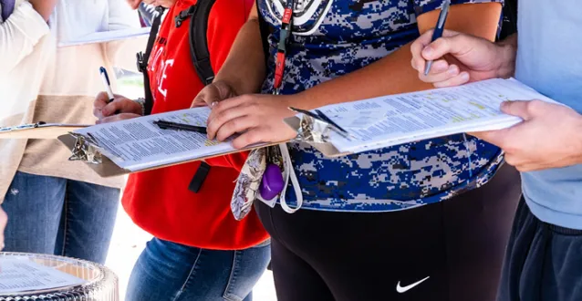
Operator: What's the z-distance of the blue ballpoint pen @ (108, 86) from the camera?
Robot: 2.32m
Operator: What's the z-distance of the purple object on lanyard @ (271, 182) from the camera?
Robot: 1.83m
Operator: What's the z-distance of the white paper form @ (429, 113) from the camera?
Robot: 1.45m
